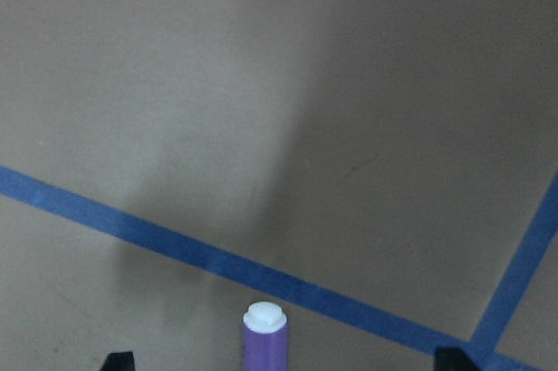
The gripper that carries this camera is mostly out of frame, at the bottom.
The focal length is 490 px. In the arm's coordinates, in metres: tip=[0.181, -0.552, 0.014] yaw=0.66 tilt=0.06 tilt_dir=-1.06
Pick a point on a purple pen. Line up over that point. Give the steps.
Purple pen: at (265, 320)
Where the gripper would land: (279, 342)
Error right in the picture ~ -0.004 m
Error up in the picture ~ 0.007 m
Picture right, in the arm's axes = (cos(yaw), sin(yaw)) = (cos(0.66), sin(0.66)) = (0.790, 0.613)
Picture up, in the arm's axes = (-sin(yaw), cos(yaw)) = (-0.613, 0.790)
Move = error right * picture right + error up * picture up = -0.004 * (0.790, 0.613) + 0.007 * (-0.613, 0.790) = (-0.007, 0.003) m
New position = tip + move = (0.181, -0.552) + (-0.007, 0.003) = (0.174, -0.549) m
Distance to move = sqrt((-0.007)**2 + 0.003**2) = 0.008 m
Lined up before moving (within 0.02 m)? 0.008 < 0.02, so yes
